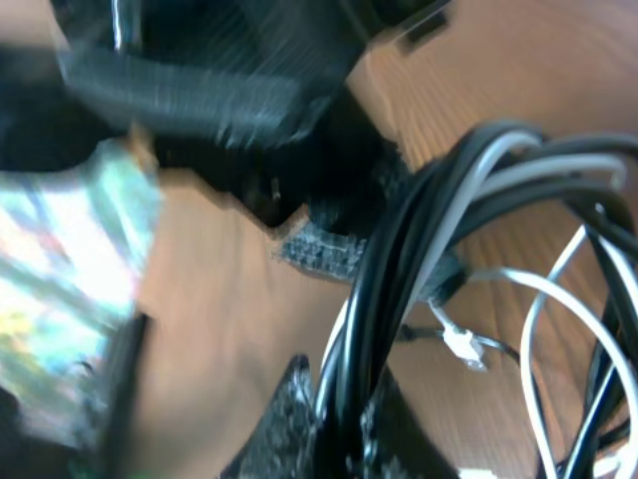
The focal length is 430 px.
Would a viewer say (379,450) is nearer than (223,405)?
Yes

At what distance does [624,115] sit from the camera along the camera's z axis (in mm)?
321

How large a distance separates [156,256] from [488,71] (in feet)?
1.784

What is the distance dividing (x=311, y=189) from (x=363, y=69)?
1.688ft

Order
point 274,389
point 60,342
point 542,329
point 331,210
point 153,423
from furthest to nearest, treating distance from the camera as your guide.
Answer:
point 60,342, point 153,423, point 274,389, point 542,329, point 331,210

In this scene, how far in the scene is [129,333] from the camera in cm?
55.3

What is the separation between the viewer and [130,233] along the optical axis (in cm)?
96.6

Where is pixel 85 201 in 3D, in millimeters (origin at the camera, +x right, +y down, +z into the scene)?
(-484, -79, 899)

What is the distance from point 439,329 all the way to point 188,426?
26.2cm

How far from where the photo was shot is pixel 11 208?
89.2cm

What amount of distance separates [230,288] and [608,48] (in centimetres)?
44.5

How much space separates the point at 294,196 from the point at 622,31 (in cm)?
37.4

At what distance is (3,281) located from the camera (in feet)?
3.359

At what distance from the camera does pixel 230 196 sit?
17.4 cm

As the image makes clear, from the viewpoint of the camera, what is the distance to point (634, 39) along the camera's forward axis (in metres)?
0.358

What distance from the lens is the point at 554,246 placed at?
0.293 meters

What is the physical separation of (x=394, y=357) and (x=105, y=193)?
0.777 meters

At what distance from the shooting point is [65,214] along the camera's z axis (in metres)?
0.917

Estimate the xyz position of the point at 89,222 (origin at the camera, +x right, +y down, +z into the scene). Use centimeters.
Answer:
(-49.6, -3.6, 93.6)

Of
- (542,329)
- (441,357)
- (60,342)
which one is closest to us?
(542,329)

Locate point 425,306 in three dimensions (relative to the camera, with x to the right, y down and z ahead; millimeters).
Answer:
(82, 51, 328)

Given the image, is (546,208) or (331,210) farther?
(546,208)

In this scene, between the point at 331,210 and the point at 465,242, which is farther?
the point at 465,242
